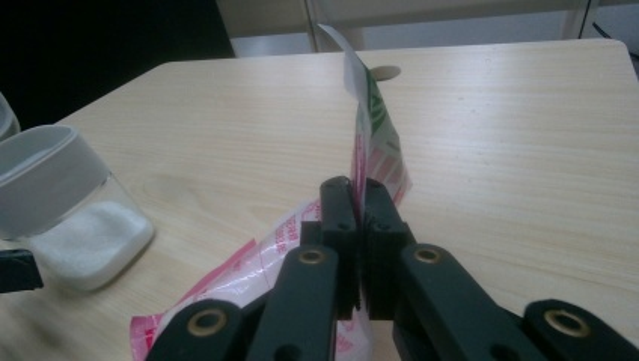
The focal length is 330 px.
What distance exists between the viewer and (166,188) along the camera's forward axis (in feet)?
1.095

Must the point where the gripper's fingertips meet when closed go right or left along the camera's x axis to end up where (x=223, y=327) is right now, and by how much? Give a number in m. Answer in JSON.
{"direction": "left", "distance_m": 0.024}

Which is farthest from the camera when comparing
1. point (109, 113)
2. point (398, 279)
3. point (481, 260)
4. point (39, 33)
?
point (39, 33)

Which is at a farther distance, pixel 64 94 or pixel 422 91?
pixel 64 94

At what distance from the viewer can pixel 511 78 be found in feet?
1.157

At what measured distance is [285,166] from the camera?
1.045 ft

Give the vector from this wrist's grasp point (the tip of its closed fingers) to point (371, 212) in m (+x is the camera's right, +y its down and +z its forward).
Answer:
(0.005, 0.002, -0.026)

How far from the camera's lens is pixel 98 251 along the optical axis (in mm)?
240

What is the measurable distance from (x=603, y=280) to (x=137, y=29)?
4.125ft

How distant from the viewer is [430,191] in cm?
25.1

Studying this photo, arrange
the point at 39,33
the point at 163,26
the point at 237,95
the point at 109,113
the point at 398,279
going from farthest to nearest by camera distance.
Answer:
the point at 163,26 > the point at 39,33 > the point at 109,113 > the point at 237,95 > the point at 398,279

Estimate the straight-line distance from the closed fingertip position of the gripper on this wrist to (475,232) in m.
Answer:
0.142

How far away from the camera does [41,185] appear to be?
19.7 cm

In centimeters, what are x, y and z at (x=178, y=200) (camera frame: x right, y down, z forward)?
(-13.5, 2.0, 31.4)

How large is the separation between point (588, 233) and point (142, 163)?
423mm

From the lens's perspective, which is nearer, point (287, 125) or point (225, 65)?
point (287, 125)

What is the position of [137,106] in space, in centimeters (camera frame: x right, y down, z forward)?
(-30.2, -12.4, 54.3)

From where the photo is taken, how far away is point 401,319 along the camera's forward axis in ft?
0.230

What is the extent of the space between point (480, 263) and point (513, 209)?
53 millimetres

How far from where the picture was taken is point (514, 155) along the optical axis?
261 millimetres

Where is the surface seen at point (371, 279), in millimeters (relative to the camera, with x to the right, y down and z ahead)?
(12, 23, 76)

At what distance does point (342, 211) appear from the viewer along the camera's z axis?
87 millimetres

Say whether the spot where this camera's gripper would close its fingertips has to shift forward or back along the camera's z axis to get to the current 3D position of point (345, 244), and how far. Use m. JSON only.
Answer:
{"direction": "back", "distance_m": 0.035}

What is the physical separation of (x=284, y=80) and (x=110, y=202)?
316mm

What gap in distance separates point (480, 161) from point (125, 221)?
28.4 cm

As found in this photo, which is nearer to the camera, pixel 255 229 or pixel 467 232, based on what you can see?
pixel 467 232
